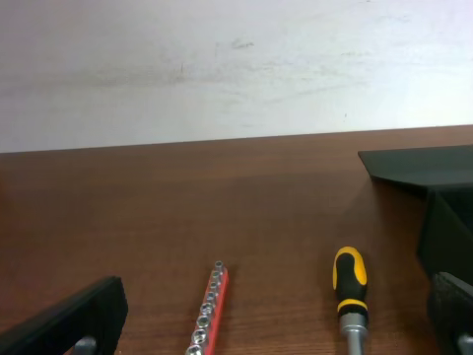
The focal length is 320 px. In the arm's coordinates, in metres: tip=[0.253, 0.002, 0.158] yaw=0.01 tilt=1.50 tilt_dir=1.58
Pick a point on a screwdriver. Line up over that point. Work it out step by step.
Screwdriver: at (349, 267)
Going straight down, the gripper lands: below the image
Offset right in the image ≈ 0.057 m
Offset up in the image ≈ 0.144 m
Image right, in the arm's axes = (cos(yaw), sin(yaw)) = (cos(0.01), sin(0.01)) = (1.000, 0.010)
Image up, in the arm's axes = (-sin(yaw), cos(yaw)) = (-0.010, 1.000)
Move = offset right × image right + offset up × image up = 0.057 × (1.000, 0.010) + 0.144 × (-0.010, 1.000) = (0.056, 0.145) m
New position = tip + move = (0.253, 0.002) + (0.056, 0.145) = (0.309, 0.147) m
Distance to move = √(0.056² + 0.145²) = 0.155 m
Lined up before the move (within 0.02 m)? 0.155 ≥ 0.02, so no
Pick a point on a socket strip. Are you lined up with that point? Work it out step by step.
Socket strip: at (211, 310)
Going straight down, the gripper lands: below the image
Offset right in the image ≈ -0.063 m
Offset up in the image ≈ 0.111 m
Image right, in the arm's axes = (cos(yaw), sin(yaw)) = (cos(0.01), sin(0.01)) = (1.000, 0.010)
Image up, in the arm's axes = (-sin(yaw), cos(yaw)) = (-0.010, 1.000)
Move = offset right × image right + offset up × image up = -0.063 × (1.000, 0.010) + 0.111 × (-0.010, 1.000) = (-0.064, 0.110) m
New position = tip + move = (0.253, 0.002) + (-0.064, 0.110) = (0.189, 0.112) m
Distance to move = √((-0.064)² + 0.110²) = 0.127 m
Lined up (within 0.02 m)? 0.127 ≥ 0.02, so no
